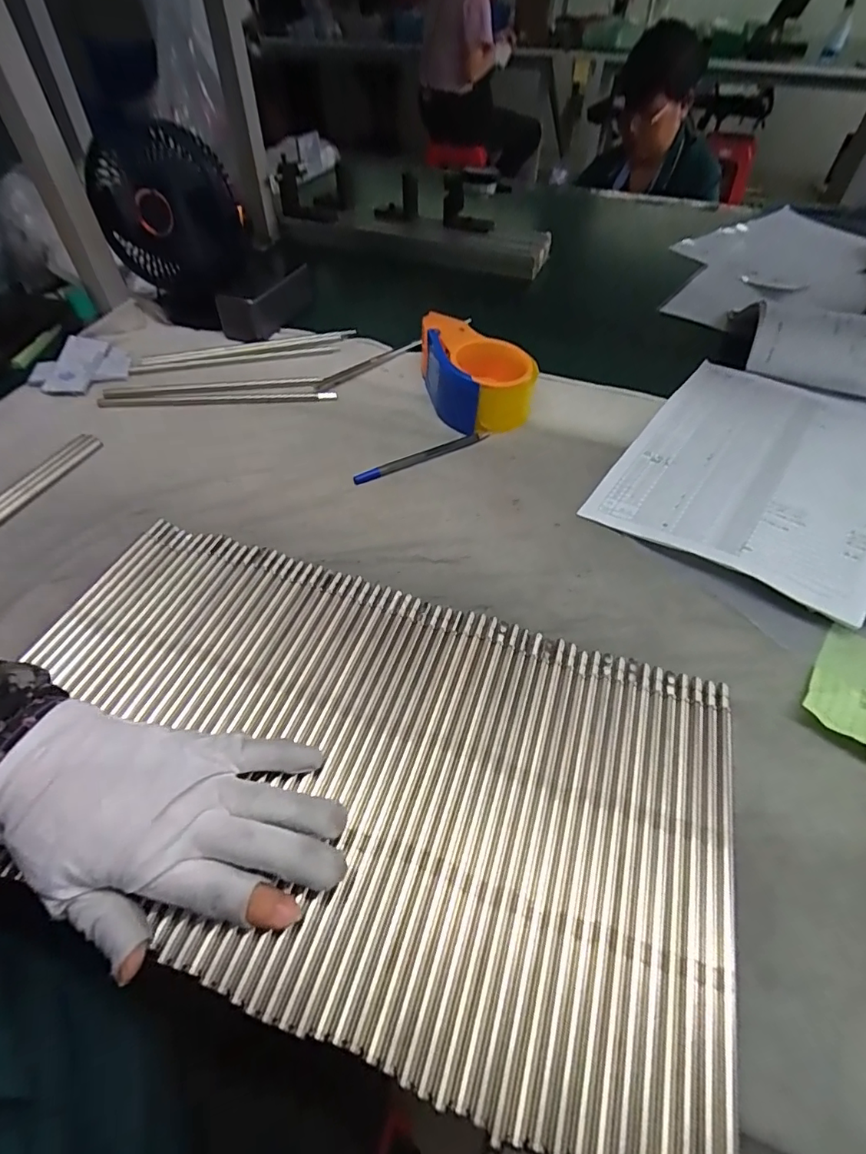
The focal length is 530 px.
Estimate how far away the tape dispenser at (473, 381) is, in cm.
52.6
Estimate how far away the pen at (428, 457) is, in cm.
48.0
